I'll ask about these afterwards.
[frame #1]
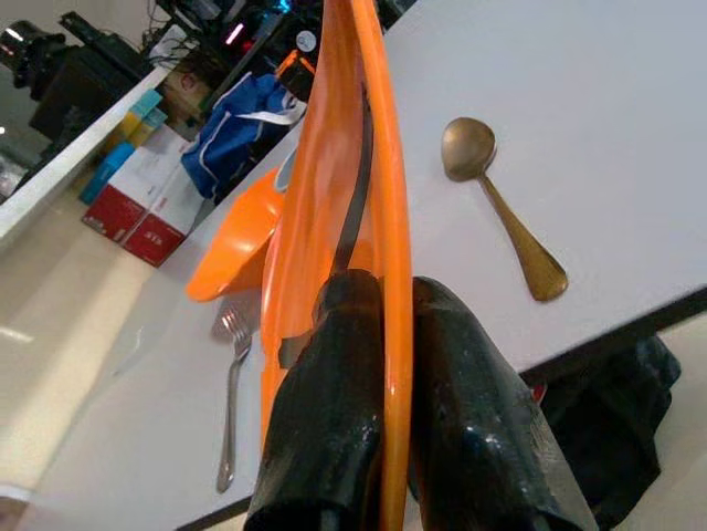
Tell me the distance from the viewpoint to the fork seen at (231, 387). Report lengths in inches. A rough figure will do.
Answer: 15 in
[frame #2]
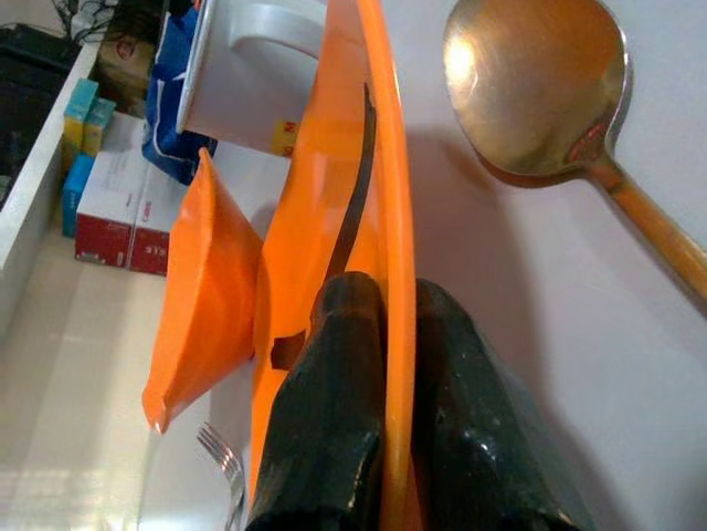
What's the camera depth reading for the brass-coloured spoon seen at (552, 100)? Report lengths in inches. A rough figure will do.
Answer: 4 in
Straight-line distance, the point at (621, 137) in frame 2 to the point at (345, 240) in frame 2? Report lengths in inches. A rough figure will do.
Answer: 3 in
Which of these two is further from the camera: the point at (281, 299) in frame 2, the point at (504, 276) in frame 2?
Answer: The point at (281, 299) in frame 2
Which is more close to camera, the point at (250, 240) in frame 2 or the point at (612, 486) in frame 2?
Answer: The point at (612, 486) in frame 2
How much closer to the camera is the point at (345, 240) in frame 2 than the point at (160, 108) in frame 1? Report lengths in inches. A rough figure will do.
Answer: 40 in
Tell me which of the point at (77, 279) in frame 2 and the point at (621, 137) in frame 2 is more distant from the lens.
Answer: The point at (77, 279) in frame 2
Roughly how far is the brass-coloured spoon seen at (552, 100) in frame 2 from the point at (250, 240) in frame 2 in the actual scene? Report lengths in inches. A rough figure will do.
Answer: 8 in
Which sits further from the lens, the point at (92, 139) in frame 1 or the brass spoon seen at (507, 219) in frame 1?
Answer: The point at (92, 139) in frame 1
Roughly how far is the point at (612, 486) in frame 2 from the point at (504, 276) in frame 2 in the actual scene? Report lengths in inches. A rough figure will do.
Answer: 2 in
